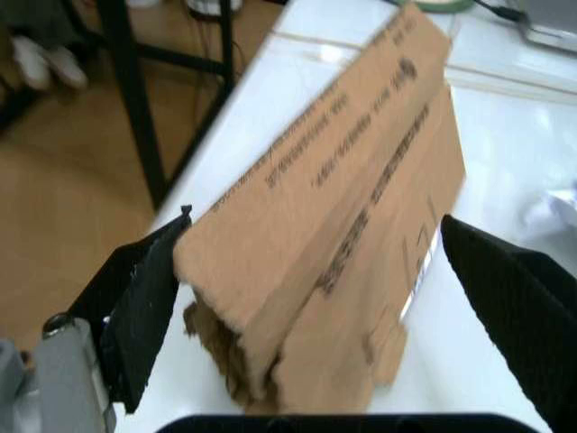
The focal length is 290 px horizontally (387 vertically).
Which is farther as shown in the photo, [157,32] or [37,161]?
[157,32]

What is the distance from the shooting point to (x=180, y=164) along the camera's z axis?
1.298 metres

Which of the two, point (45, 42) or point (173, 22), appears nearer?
point (45, 42)

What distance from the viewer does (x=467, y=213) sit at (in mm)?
208

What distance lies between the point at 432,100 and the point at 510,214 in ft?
0.311

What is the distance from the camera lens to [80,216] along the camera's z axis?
1129mm

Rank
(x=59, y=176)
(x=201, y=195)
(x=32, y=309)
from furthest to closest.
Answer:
(x=59, y=176), (x=32, y=309), (x=201, y=195)

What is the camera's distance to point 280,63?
289mm

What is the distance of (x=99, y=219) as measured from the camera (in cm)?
112.8

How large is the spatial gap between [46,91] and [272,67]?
1761mm

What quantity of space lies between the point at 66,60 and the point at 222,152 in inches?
68.60

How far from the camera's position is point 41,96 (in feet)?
4.815

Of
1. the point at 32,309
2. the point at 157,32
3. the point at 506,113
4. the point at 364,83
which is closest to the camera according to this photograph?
the point at 364,83

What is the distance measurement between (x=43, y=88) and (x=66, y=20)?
0.284 meters

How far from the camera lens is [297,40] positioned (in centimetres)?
31.6

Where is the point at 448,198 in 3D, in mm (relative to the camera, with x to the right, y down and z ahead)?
(111, -10, 198)

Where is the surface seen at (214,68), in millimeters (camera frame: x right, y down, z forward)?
(-383, -594, 1538)

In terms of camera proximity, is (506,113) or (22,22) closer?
(506,113)

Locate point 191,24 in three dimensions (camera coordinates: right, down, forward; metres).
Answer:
(-0.651, -0.991, 1.983)

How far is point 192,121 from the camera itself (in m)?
1.472

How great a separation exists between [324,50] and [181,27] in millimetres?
1989

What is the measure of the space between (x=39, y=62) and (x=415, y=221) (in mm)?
1810

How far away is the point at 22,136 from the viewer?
1.311 metres
